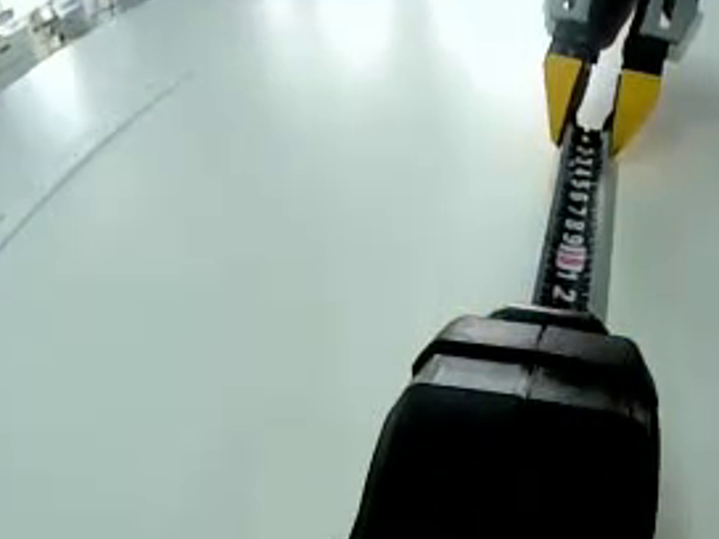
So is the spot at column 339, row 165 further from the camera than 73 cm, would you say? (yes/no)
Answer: No
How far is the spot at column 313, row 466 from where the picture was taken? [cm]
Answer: 17.7 cm
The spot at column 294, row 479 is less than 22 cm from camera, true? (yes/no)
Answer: Yes
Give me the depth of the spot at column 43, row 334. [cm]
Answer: 26.9 cm
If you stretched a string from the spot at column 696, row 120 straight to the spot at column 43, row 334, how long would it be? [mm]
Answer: 405 mm
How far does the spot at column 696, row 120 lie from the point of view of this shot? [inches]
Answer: 11.9 in
